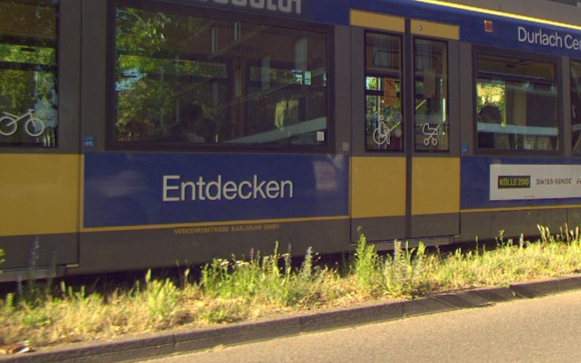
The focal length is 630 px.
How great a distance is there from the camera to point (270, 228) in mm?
6107

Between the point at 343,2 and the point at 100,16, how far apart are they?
2.90m

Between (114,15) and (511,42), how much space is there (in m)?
4.86

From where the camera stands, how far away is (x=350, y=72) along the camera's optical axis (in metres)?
6.48

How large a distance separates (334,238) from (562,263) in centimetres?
249

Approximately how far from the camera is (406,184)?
6.85m

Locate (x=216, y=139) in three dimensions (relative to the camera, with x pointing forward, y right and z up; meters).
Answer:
(5.73, -0.67, 0.37)

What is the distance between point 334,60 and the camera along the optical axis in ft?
30.4

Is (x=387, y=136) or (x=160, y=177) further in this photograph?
(x=387, y=136)

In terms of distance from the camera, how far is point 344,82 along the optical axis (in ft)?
20.9

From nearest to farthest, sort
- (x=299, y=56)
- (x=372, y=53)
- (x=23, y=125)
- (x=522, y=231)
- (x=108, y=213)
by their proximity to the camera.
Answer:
(x=23, y=125) < (x=108, y=213) < (x=299, y=56) < (x=372, y=53) < (x=522, y=231)

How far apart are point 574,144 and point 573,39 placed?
1.35 metres

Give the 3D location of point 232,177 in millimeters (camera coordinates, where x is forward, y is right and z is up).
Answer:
(5853, -529, 43)

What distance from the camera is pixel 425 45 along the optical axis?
6963 mm

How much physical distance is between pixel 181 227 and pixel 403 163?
259 cm

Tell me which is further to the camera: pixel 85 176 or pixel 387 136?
pixel 387 136

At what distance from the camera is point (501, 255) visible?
688cm

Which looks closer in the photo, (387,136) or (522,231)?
(387,136)

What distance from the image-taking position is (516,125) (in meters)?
10.5

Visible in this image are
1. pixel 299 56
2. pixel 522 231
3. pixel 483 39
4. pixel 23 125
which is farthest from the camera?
pixel 522 231

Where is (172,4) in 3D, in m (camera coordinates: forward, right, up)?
(5.52, -1.04, 1.51)

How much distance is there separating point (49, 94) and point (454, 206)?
14.8 feet

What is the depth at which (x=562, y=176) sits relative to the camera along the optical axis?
819cm
